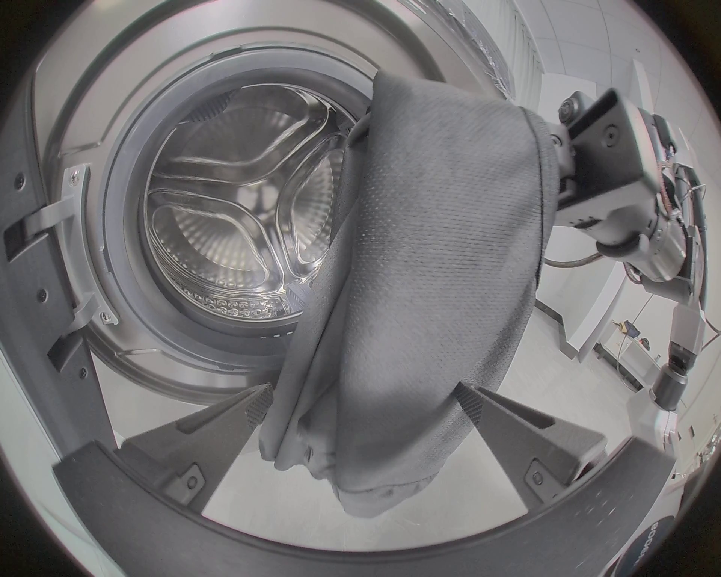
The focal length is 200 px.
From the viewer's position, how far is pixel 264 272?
0.467 metres

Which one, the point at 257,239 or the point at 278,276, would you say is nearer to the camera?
the point at 257,239

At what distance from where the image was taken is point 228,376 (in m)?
0.187

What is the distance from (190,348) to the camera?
0.151 meters

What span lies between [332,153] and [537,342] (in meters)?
1.750

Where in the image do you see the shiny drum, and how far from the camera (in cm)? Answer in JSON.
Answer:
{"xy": [226, 217], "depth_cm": 34.4}

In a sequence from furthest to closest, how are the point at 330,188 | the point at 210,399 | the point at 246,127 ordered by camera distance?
the point at 330,188 > the point at 246,127 > the point at 210,399

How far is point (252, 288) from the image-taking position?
18.39 inches

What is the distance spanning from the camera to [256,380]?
0.699ft

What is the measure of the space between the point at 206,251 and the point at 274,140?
277 millimetres

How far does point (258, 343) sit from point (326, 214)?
36.9 centimetres

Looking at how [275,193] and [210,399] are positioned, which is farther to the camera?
[275,193]

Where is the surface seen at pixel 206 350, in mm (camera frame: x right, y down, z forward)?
(-161, 66, 166)

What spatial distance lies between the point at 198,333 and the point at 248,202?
0.951 feet

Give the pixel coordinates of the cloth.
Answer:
(428,286)

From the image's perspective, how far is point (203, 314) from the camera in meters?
0.205

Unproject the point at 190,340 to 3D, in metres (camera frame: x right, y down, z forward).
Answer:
(-0.168, 0.053, 0.151)

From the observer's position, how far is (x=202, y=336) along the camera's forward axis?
176 millimetres

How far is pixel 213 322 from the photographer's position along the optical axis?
21.3 cm
